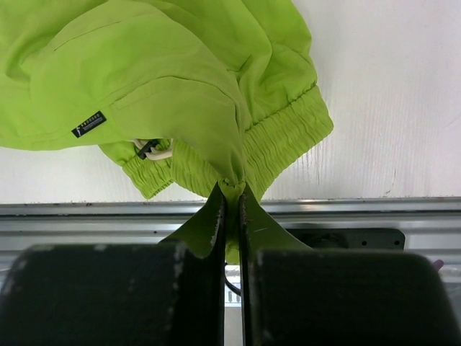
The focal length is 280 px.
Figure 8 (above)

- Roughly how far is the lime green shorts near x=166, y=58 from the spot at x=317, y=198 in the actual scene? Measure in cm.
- roughly 23.4 cm
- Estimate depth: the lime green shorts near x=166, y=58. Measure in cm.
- roughly 20.3 cm
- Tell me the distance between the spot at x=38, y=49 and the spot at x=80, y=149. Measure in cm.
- roughly 11.5 cm
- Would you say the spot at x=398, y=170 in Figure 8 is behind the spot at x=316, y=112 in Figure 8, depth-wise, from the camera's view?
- yes
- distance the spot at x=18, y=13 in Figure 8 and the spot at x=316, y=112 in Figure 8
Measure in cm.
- roughly 30.0 cm
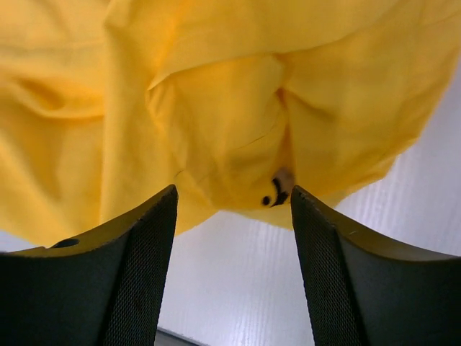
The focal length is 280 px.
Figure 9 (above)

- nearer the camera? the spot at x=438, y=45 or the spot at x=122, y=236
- the spot at x=122, y=236
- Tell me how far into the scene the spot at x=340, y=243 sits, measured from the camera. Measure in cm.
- roughly 8.4 cm
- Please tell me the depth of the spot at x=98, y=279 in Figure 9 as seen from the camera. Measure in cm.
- roughly 6.7 cm
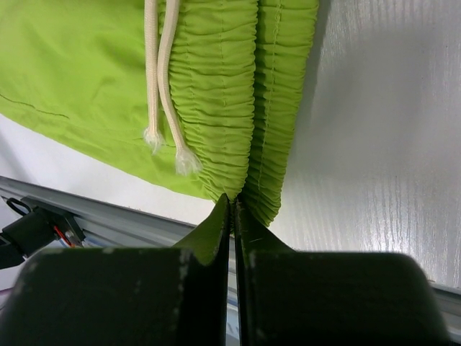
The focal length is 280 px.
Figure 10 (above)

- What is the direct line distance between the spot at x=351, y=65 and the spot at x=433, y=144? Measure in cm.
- roughly 4.3 cm
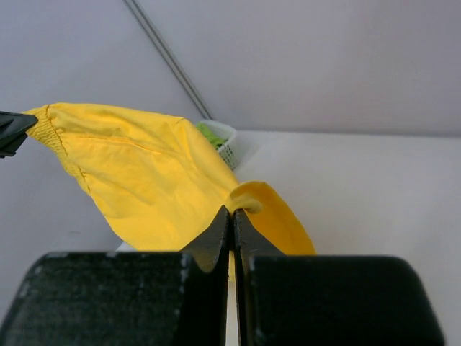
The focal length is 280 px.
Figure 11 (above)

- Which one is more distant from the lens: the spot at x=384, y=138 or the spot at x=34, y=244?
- the spot at x=34, y=244
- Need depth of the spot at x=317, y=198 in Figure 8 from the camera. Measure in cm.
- roughly 34.3 cm
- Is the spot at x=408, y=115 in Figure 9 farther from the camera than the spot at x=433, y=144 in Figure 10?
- yes
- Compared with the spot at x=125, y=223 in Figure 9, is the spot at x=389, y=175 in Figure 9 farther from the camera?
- yes
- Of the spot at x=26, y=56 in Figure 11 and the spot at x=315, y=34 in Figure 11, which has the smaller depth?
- the spot at x=315, y=34 in Figure 11
